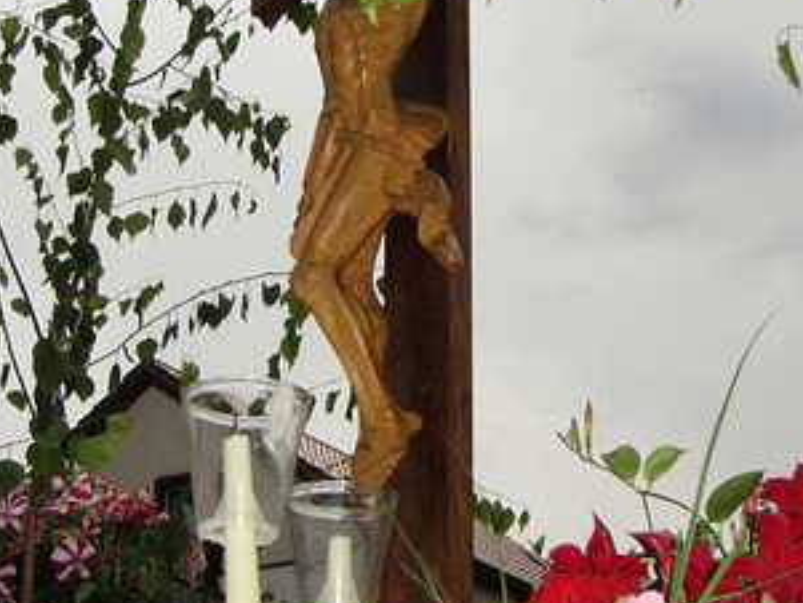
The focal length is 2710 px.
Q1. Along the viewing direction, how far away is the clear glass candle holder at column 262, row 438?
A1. 1.38 m

